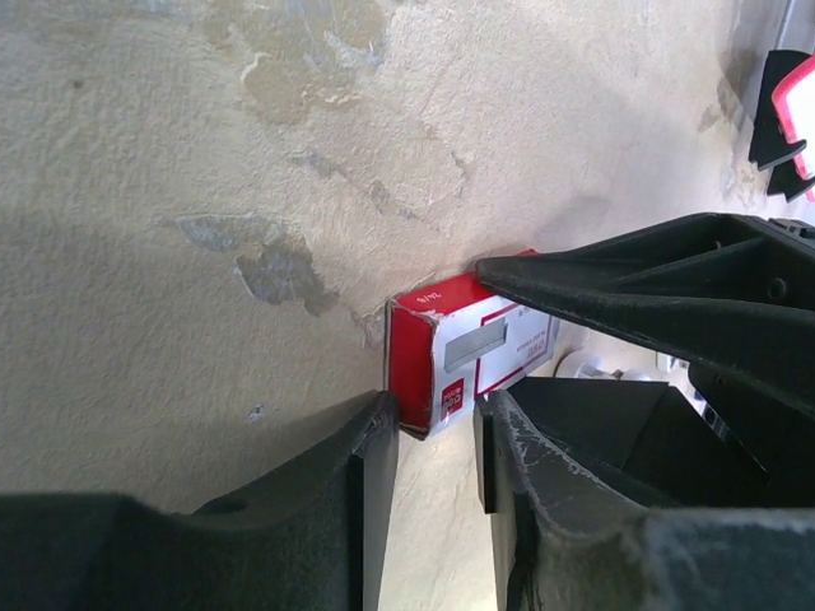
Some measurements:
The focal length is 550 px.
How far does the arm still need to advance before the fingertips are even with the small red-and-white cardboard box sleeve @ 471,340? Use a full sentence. Measured along the approach axis, the fingertips are short of the small red-and-white cardboard box sleeve @ 471,340 by 0.015 m.
